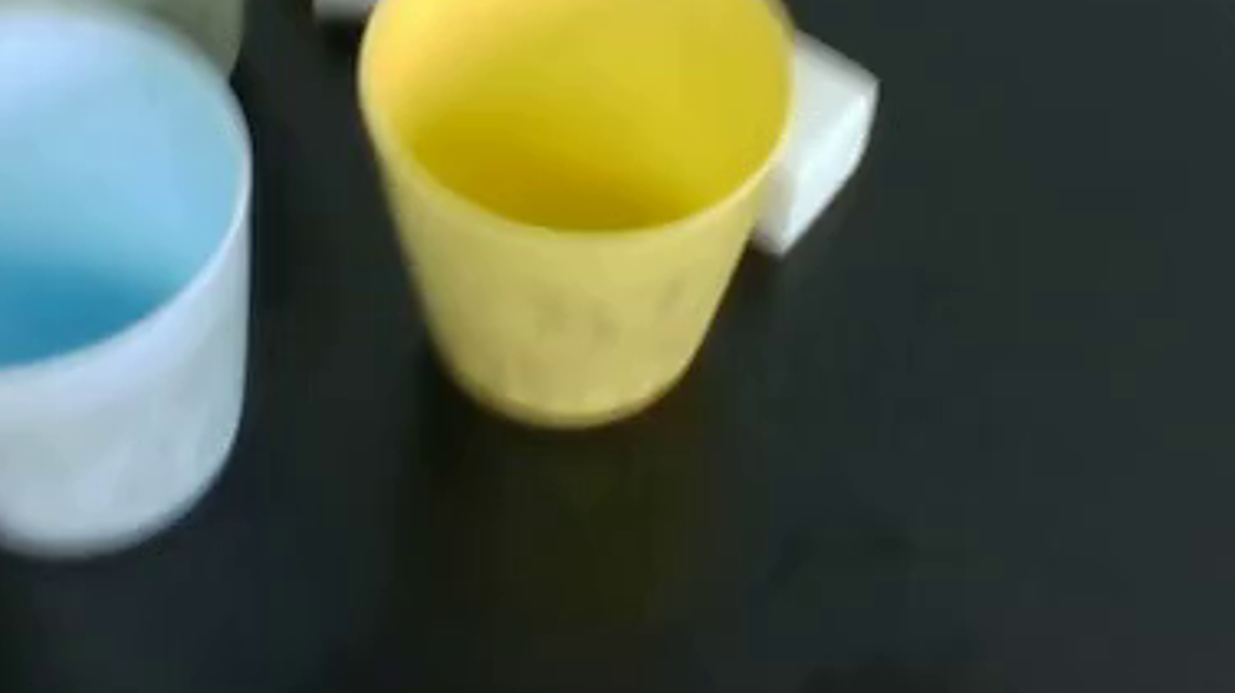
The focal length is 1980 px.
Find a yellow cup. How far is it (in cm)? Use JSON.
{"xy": [576, 67], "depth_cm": 40.6}
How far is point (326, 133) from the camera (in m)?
0.44
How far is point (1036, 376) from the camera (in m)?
0.42
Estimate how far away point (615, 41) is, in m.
0.40
